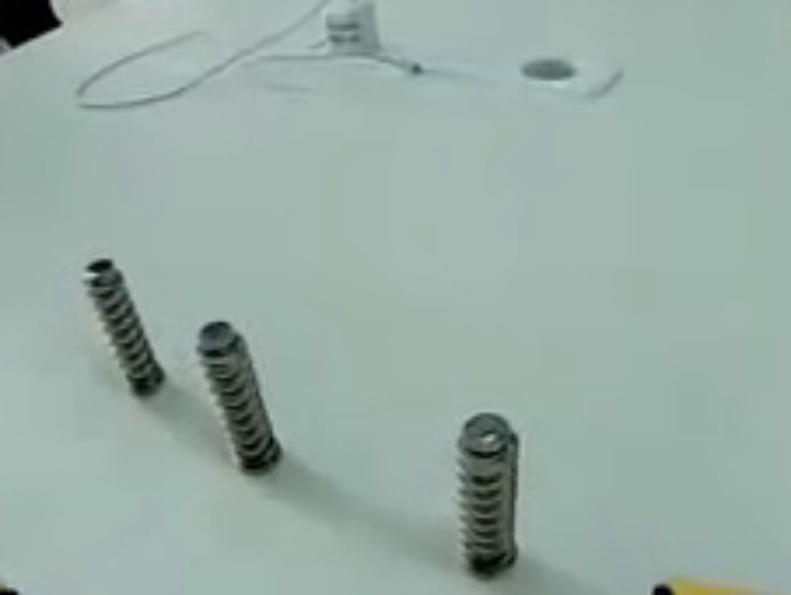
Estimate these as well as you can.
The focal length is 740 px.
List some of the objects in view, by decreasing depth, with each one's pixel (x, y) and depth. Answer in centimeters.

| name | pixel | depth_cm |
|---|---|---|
| metal spring | [113, 306] | 26.7 |
| metal spring | [225, 362] | 21.9 |
| metal spring | [488, 446] | 16.9 |

